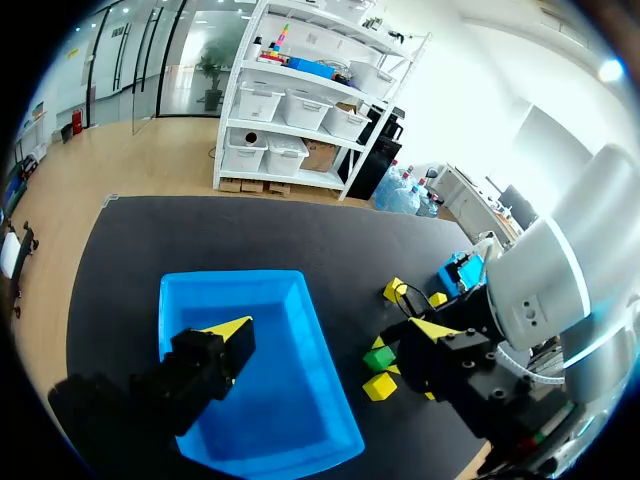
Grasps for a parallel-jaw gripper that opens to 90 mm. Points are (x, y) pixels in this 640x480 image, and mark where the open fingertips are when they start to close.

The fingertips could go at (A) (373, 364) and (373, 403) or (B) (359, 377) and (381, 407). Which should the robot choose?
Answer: B

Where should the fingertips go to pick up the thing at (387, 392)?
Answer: [[352, 374], [399, 389]]

